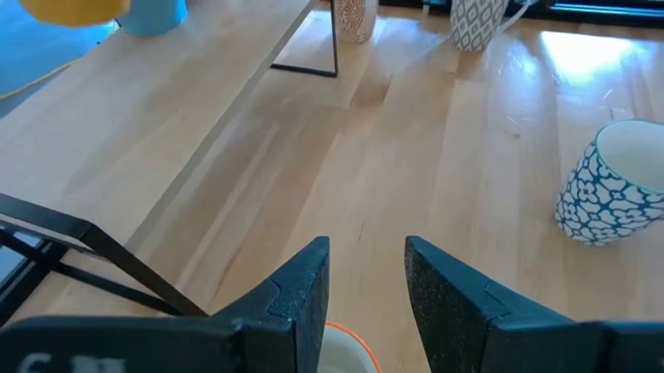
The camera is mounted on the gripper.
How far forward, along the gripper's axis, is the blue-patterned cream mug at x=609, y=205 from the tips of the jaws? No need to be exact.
Projected onto the approach axis, the distance from the fingertips to the blue-patterned cream mug at x=609, y=205 comes to 17cm.
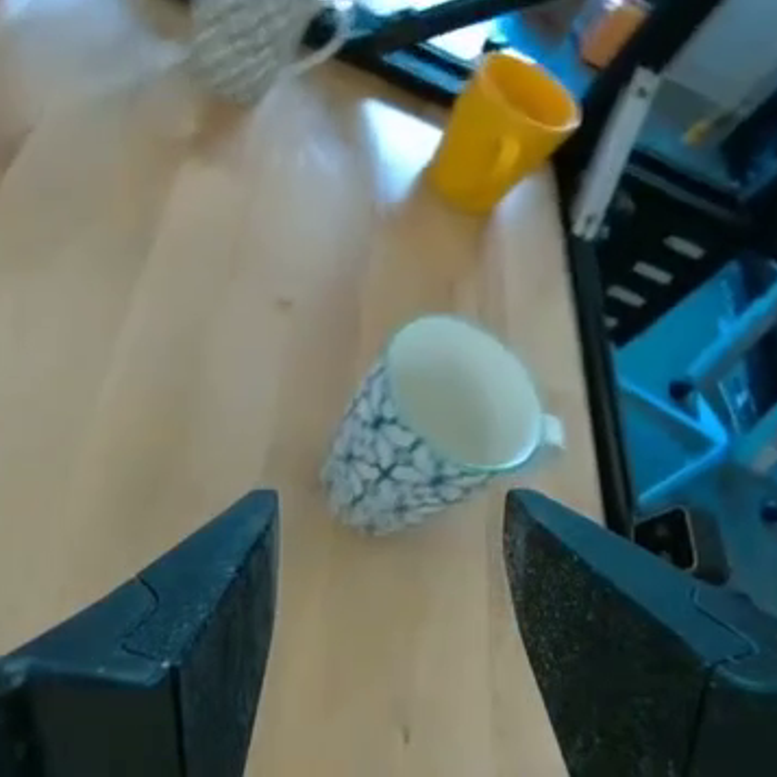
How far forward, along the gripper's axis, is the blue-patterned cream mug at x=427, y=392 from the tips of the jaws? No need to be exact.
Projected onto the approach axis, the distance from the fingertips to the blue-patterned cream mug at x=427, y=392 comes to 22cm.
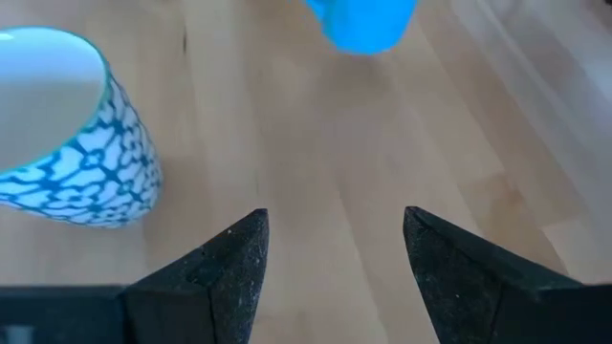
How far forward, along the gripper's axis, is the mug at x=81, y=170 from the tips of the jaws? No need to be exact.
Projected onto the approach axis, the distance from the fingertips to the mug at x=81, y=170 comes to 4cm.
